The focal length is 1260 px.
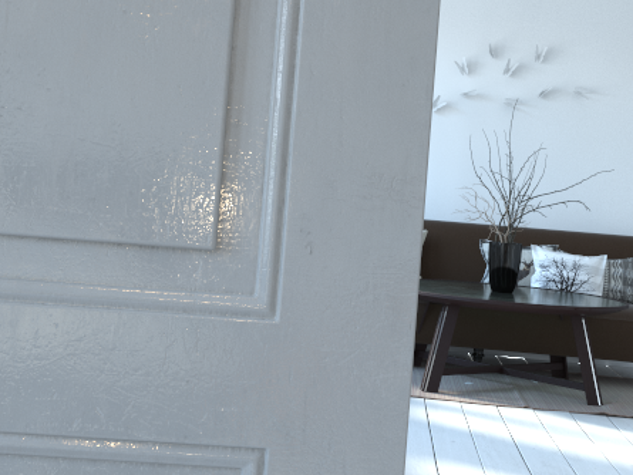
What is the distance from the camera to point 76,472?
111cm

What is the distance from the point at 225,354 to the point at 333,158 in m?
0.20

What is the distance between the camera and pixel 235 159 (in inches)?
43.5

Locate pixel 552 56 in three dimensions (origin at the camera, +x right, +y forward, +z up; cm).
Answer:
(152, 810, 117)

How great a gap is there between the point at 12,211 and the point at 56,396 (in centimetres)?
16

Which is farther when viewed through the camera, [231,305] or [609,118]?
[609,118]

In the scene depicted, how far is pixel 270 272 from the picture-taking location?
1.11 metres

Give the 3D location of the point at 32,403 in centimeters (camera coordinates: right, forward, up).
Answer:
(-24, 109, -14)

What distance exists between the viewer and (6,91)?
3.52 ft

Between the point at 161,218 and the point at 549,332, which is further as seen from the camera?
the point at 549,332

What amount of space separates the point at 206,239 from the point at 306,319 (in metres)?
0.11

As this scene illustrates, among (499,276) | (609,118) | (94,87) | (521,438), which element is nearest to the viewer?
(94,87)

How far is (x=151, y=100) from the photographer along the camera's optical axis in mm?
1088

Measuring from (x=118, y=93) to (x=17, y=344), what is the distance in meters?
0.23

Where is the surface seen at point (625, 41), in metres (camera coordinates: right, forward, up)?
(1.98, 8.07, 1.25)

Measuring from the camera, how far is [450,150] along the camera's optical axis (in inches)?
321

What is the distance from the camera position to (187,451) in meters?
1.11

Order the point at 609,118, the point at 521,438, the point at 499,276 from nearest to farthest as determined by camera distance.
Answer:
the point at 521,438, the point at 499,276, the point at 609,118

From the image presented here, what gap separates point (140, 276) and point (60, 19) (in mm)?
234

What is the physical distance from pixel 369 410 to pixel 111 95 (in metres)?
0.36

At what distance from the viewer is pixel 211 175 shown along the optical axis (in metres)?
1.10

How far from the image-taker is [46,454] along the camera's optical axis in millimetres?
1098

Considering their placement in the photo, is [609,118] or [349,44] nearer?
[349,44]
